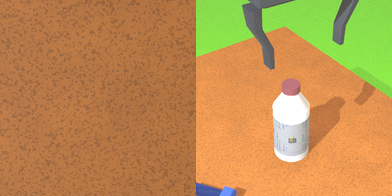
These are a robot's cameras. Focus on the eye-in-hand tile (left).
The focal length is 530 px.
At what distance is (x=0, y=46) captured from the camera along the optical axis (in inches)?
14.98

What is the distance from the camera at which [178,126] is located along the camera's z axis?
398 mm

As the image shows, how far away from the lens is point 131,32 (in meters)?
0.378

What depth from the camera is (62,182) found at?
41.0cm

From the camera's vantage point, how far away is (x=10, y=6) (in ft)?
1.224

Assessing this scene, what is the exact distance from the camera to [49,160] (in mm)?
405

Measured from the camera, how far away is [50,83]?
1.273 feet

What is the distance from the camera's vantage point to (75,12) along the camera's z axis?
1.228 ft
